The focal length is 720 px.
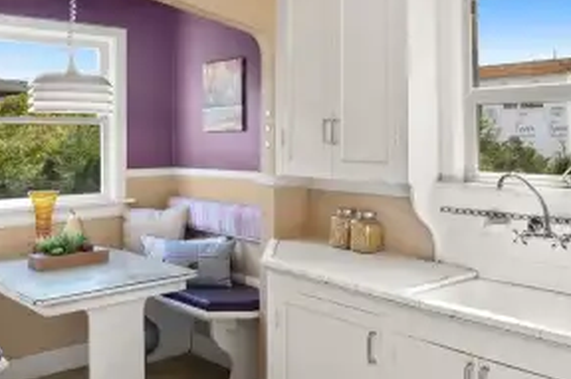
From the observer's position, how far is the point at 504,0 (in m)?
2.81

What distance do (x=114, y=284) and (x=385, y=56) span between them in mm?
1672

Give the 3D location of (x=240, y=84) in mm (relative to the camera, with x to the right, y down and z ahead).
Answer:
(-270, -666, 4700)

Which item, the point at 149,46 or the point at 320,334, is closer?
the point at 320,334

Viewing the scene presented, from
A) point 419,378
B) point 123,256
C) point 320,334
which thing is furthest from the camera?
point 123,256

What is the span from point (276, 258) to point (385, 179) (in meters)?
0.61

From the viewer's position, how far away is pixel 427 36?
2.89 metres

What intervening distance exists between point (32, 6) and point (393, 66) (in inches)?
110

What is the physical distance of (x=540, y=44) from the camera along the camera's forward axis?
269 cm

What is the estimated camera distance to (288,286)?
9.95 feet

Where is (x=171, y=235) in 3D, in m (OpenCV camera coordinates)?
(-0.74, 0.31, 4.84)

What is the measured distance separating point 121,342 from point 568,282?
7.08ft

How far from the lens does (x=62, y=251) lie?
4.01m

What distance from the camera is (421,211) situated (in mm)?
2880

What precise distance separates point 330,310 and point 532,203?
0.88m

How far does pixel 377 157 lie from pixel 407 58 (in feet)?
1.36

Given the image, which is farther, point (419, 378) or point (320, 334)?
point (320, 334)

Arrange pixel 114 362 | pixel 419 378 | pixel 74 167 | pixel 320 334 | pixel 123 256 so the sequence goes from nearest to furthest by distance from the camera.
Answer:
pixel 419 378 < pixel 320 334 < pixel 114 362 < pixel 123 256 < pixel 74 167

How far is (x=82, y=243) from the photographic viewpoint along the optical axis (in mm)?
4109

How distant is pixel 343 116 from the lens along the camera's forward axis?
10.2ft

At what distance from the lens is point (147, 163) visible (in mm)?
5281

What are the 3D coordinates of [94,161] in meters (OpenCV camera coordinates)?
(-1.28, -0.18, 5.10)

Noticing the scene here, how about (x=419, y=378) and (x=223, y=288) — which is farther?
(x=223, y=288)
